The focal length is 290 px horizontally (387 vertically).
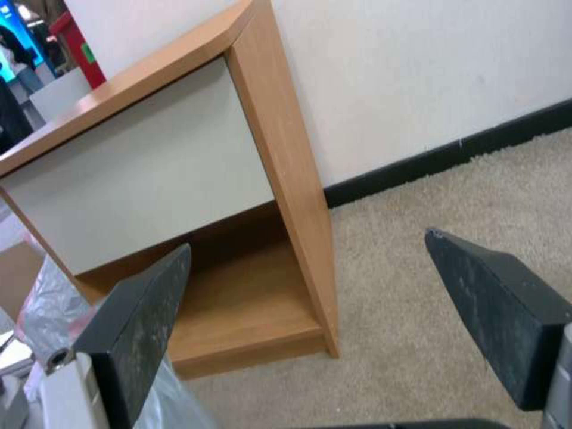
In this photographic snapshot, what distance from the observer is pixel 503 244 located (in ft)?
1.817

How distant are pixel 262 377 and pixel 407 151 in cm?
54.1

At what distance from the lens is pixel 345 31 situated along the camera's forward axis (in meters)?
0.622

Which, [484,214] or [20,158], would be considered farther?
[484,214]

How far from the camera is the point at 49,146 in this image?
35.7 cm

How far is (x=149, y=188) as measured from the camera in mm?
405

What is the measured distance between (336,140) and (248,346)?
1.407 ft

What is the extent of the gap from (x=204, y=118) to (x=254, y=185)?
9.2 centimetres

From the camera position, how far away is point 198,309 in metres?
0.655

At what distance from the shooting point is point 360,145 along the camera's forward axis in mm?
743

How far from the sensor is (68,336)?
0.590m

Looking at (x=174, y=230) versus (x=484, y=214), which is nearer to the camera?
(x=174, y=230)

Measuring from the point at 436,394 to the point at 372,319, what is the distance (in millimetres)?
148

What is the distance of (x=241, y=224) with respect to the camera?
2.626 feet

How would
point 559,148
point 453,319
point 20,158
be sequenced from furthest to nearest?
point 559,148 → point 453,319 → point 20,158

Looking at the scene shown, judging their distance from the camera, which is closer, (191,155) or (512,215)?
(191,155)

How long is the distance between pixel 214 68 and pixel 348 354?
431 mm

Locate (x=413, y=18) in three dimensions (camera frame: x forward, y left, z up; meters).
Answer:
(0.605, -0.268, 0.312)

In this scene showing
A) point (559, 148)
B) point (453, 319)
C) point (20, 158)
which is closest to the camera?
point (20, 158)

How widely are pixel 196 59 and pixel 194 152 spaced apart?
9.9 cm

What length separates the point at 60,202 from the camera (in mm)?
421

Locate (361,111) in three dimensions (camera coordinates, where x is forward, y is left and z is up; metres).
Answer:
(0.701, -0.182, 0.191)

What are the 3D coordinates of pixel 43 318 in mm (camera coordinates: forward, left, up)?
(594, 503, -159)
